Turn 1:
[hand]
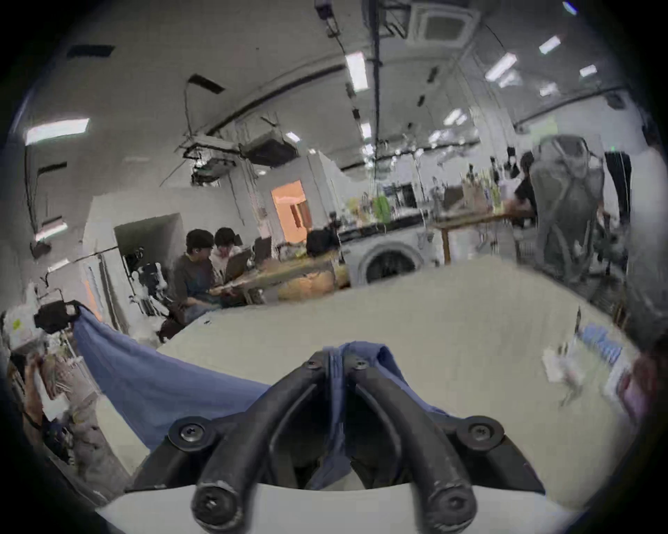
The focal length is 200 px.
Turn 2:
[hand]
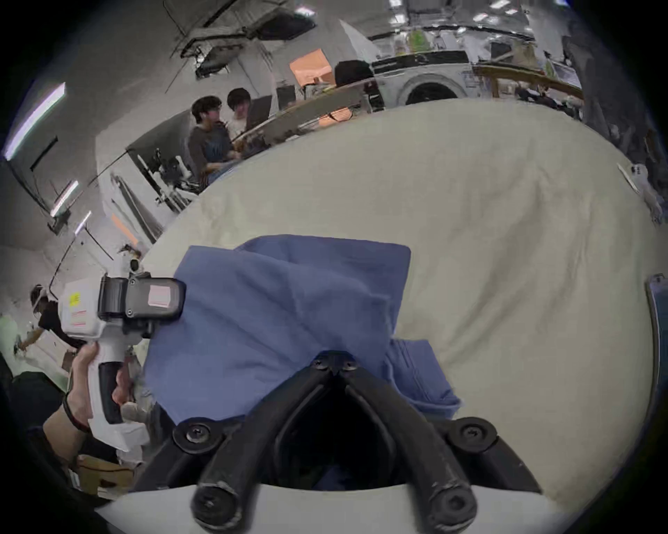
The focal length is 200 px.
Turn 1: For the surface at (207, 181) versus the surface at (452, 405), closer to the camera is the surface at (452, 405).
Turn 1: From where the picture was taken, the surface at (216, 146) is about 3.42 m away.
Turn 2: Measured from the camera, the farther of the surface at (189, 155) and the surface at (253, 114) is the surface at (189, 155).
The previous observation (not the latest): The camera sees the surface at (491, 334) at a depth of 0.41 m.
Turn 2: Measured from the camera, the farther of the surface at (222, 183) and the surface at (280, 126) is the surface at (280, 126).
